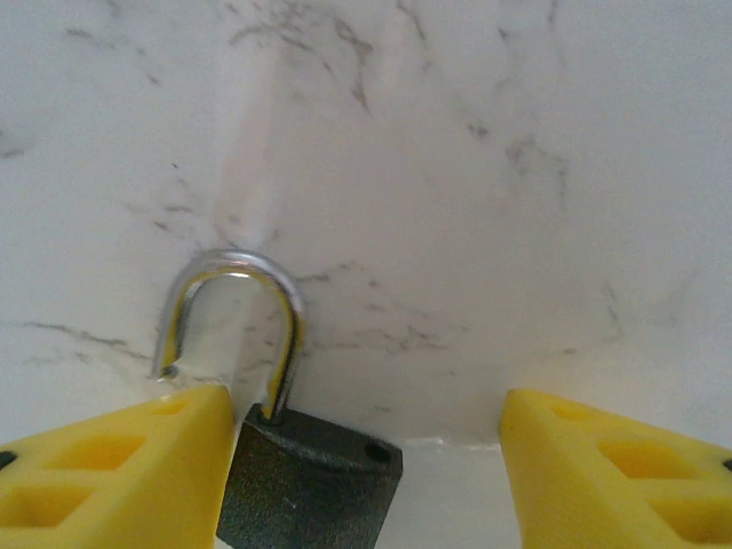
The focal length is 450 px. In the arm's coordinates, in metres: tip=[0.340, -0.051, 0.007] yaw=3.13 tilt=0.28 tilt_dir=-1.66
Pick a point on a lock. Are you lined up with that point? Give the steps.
Lock: pixel (311, 483)
Where the gripper would land: (369, 412)
Gap right in the picture ≈ -0.011 m
Gap up in the picture ≈ -0.006 m
Picture right, in the arm's axes = (cos(yaw), sin(yaw)) = (cos(3.13), sin(3.13)) = (-1.000, 0.012)
Picture up, in the arm's axes = (-sin(yaw), cos(yaw)) = (-0.012, -1.000)
Move = gap right × picture right + gap up × picture up = -0.011 × (-1.000, 0.012) + (-0.006) × (-0.012, -1.000) = (0.011, 0.006) m
New position = tip + move = (0.340, -0.051) + (0.011, 0.006) = (0.351, -0.045) m
Length of the move = √(0.011² + 0.006²) = 0.013 m
Lined up (within 0.02 m)? 0.013 < 0.02, so yes
